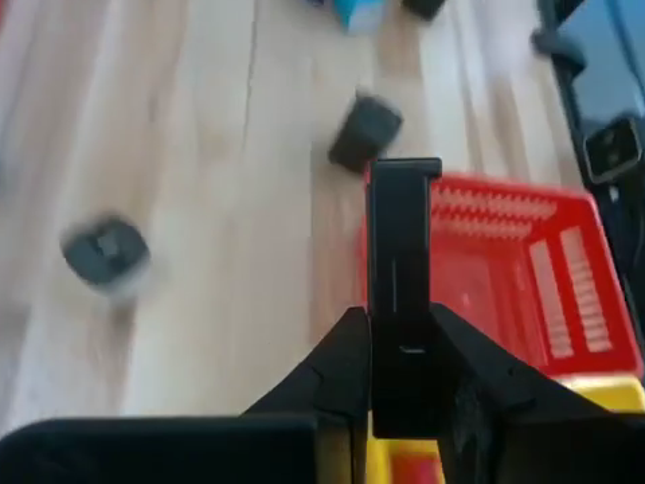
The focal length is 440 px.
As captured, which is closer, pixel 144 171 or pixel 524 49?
pixel 144 171

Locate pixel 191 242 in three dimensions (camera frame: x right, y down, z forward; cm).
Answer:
(-7.1, 0.0, 24.3)

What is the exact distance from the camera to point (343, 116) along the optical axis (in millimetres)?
303

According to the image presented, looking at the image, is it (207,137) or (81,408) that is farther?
(207,137)

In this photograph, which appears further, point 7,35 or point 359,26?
point 359,26

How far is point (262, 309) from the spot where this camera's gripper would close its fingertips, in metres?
0.142

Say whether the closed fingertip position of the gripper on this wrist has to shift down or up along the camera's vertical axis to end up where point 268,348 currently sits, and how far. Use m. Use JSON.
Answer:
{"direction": "down", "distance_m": 0.036}

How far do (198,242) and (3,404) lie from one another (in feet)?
0.357

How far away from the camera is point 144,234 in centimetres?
23.8

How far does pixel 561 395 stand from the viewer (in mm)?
60

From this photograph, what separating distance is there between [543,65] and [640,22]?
8.753 ft

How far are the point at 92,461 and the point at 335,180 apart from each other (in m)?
0.254

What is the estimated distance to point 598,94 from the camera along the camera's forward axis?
1900 millimetres

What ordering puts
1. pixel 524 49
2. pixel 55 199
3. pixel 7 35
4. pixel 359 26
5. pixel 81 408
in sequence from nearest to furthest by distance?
pixel 81 408
pixel 55 199
pixel 7 35
pixel 359 26
pixel 524 49

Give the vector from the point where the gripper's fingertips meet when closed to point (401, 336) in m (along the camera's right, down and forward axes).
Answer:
(-0.003, 0.000, -0.017)

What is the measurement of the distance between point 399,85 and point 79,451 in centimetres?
33.2

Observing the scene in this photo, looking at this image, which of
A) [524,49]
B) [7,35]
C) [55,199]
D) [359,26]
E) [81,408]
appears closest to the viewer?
[81,408]

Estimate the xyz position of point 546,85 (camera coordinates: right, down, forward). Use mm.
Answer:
(204, -143, 380)

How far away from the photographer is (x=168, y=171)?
25.5cm

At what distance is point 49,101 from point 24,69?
24 millimetres

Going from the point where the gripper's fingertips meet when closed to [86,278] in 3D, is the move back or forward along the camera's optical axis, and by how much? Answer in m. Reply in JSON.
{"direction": "forward", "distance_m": 0.084}

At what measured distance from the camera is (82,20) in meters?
0.277

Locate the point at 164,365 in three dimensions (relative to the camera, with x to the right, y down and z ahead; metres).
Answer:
(-0.076, 0.060, 0.217)

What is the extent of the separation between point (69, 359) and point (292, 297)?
10.9cm

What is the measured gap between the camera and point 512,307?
280 millimetres

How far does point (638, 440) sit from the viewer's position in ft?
0.107

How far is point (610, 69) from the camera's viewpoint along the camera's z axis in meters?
2.007
